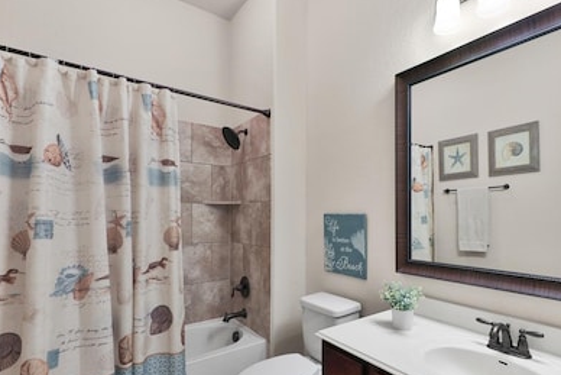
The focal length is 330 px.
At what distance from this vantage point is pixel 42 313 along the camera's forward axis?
163 cm

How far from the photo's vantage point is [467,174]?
1332 mm

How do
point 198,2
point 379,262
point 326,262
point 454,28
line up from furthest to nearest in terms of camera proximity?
point 198,2 > point 326,262 > point 379,262 > point 454,28

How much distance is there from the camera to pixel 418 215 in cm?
152

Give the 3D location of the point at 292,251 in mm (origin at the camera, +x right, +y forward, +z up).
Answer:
(113, 2277, -465)

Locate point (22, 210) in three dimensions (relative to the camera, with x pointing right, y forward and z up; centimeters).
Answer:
(-117, 174, -13)

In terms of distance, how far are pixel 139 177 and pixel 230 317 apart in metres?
1.23

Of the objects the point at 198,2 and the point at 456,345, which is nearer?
the point at 456,345

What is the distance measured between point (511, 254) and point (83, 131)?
213 centimetres

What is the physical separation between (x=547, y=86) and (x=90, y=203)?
211 centimetres

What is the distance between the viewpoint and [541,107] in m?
1.11

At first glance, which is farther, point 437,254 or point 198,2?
point 198,2

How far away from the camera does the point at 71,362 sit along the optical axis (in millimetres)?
1698

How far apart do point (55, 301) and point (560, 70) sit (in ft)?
7.80

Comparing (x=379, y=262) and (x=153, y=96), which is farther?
(x=153, y=96)

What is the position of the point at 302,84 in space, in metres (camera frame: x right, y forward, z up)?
(0.20, 2.46, 0.71)

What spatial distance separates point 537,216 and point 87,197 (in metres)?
2.08

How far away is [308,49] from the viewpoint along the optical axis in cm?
247

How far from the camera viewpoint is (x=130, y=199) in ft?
6.48

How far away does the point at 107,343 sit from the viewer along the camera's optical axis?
5.75ft

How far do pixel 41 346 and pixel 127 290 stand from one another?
41cm

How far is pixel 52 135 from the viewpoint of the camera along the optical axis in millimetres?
1833

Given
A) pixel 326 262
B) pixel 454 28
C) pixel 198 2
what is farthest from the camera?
pixel 198 2
